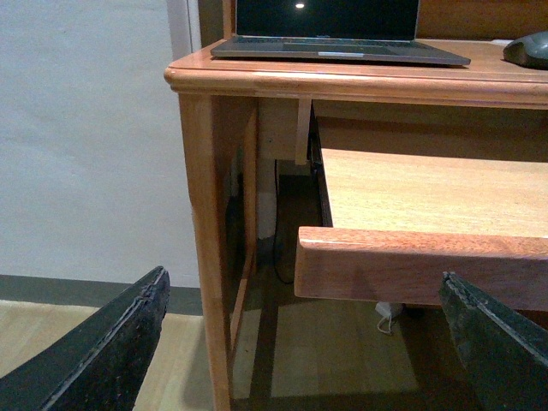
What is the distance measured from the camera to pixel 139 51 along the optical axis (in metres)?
0.636

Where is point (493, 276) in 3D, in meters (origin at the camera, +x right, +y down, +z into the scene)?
(0.136, 0.041, 0.209)

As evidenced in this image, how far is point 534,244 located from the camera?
207 millimetres

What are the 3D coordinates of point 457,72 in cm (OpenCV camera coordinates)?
(19.7, -14.8, 36.2)

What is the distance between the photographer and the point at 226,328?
57.6 cm

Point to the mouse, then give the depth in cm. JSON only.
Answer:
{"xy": [528, 50], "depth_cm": 40.4}

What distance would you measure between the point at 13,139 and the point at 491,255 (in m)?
0.897

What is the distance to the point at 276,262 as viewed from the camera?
1129 mm

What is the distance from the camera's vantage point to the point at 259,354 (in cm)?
86.4

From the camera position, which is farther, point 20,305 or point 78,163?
point 20,305

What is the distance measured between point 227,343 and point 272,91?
1.444 feet

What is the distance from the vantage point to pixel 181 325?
3.125 feet

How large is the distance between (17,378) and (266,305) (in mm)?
961

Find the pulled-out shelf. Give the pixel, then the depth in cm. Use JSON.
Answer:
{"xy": [428, 265], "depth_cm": 20.9}

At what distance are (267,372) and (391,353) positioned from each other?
12.71 inches

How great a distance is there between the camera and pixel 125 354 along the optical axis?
7.6 cm

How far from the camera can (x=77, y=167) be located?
0.763 metres

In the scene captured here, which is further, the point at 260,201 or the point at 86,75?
the point at 260,201

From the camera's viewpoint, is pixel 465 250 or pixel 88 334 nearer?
pixel 88 334
